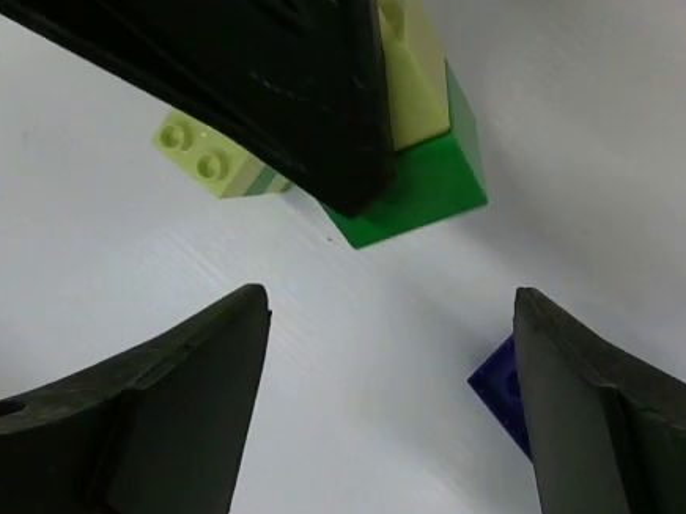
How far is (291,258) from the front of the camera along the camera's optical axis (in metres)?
0.274

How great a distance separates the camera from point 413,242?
26.0 centimetres

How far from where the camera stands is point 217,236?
28.2 cm

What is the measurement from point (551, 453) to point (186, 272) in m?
0.211

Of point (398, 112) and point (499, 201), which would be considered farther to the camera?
point (499, 201)

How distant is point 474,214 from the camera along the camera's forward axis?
9.90 inches

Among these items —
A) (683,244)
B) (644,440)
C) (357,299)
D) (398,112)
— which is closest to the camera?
(644,440)

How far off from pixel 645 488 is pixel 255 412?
0.241 meters

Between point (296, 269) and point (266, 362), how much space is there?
0.147 ft

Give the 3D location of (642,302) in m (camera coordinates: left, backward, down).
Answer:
(-0.121, -0.239, 0.019)

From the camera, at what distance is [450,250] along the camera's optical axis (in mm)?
256

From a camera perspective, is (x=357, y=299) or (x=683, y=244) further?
(x=357, y=299)

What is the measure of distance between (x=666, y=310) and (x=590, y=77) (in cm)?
9.8

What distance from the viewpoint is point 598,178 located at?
9.32 inches

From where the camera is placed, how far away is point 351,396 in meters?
0.276

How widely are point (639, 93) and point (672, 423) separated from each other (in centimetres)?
19.8

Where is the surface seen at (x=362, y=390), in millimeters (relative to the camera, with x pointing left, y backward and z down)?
(-9, -274, 58)

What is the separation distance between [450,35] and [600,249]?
0.106m

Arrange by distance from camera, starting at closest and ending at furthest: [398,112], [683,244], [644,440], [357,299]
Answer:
[644,440]
[398,112]
[683,244]
[357,299]

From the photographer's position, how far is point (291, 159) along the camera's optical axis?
0.344 feet

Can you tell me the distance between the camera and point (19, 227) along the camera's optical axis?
1.006 feet

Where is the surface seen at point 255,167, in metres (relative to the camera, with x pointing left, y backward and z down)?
(0.029, -0.214, -0.031)

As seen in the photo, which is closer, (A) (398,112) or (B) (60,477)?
(B) (60,477)
